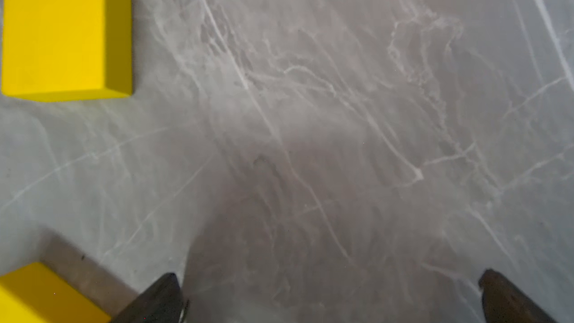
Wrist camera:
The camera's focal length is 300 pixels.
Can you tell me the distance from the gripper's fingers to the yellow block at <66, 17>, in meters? Approx. 0.116 m.
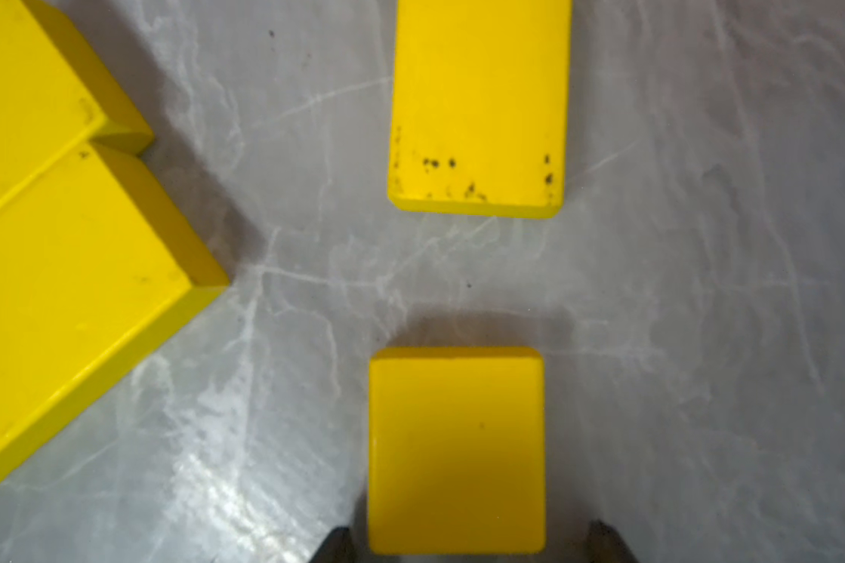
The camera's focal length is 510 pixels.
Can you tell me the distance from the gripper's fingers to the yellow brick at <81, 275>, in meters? Approx. 0.084 m.
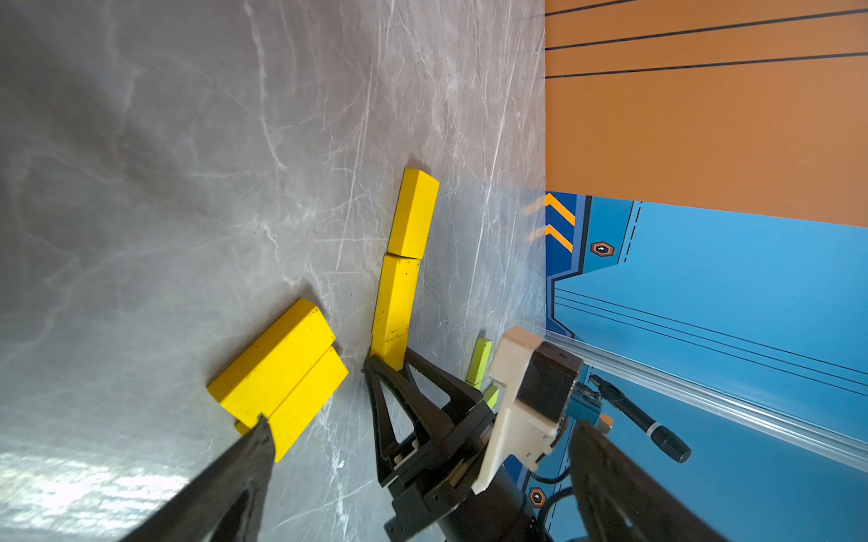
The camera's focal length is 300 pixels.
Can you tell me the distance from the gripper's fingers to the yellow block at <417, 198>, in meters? Approx. 0.160 m.
